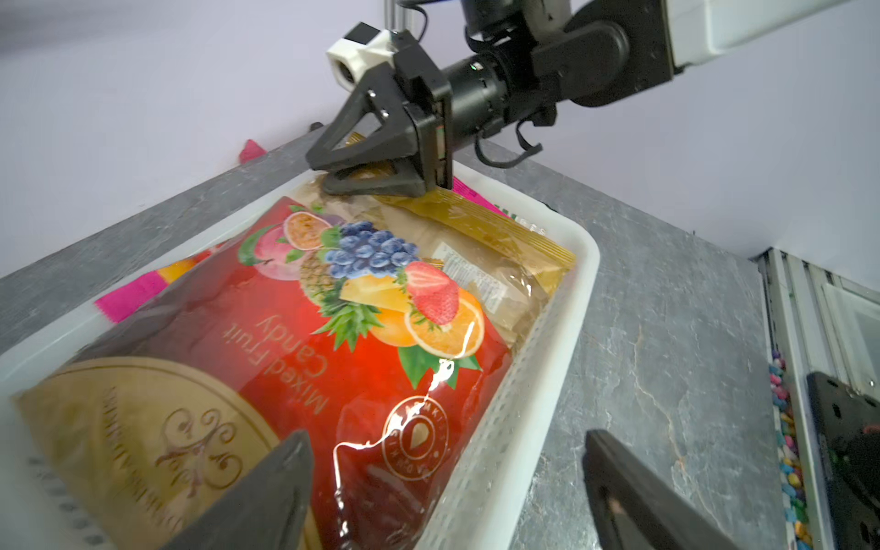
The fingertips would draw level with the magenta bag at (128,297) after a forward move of 100 mm.
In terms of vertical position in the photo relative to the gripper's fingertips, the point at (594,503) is further down.
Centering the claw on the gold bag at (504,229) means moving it 47 mm to the right and 7 mm up.
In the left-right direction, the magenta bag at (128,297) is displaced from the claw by 194 mm to the left.
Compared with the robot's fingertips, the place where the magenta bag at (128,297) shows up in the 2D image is higher.
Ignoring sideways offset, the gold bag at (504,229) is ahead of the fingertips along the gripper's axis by 164 mm.
